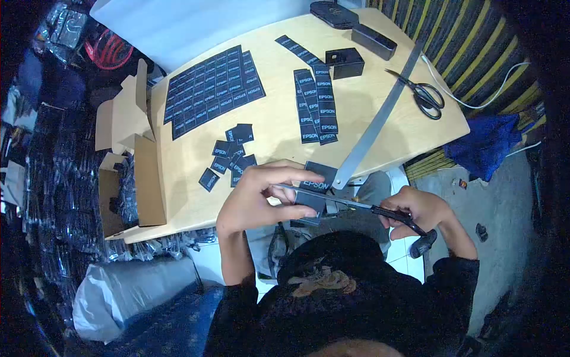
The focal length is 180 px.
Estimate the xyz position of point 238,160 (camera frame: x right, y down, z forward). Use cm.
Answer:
(-8.3, -4.4, 40.7)

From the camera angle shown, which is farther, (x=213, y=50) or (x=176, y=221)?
(x=213, y=50)

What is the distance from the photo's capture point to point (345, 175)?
1.148 ft

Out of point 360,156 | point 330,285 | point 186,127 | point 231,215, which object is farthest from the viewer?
point 186,127

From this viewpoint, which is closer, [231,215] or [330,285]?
[231,215]

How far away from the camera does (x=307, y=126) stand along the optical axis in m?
0.382

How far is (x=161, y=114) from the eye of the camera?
0.501 m

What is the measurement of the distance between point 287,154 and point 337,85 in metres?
0.213

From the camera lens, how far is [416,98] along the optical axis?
0.318 meters

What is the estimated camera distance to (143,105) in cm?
45.3

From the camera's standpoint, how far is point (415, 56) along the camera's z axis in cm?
33.4

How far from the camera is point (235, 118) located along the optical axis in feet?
1.400

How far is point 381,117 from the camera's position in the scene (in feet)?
1.129

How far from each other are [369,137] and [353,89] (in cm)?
13.1

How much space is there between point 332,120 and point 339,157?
0.087 metres

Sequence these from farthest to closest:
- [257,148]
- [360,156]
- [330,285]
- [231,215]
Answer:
[257,148] > [360,156] > [330,285] > [231,215]

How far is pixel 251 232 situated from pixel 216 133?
15.38 inches

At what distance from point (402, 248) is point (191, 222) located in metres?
1.237

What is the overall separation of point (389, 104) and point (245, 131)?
35.2 centimetres

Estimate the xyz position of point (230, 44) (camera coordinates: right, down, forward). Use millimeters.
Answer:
(-150, -463, 482)

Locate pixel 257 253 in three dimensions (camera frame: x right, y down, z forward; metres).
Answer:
(-0.056, 0.250, 0.582)

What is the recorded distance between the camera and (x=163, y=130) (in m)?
0.487
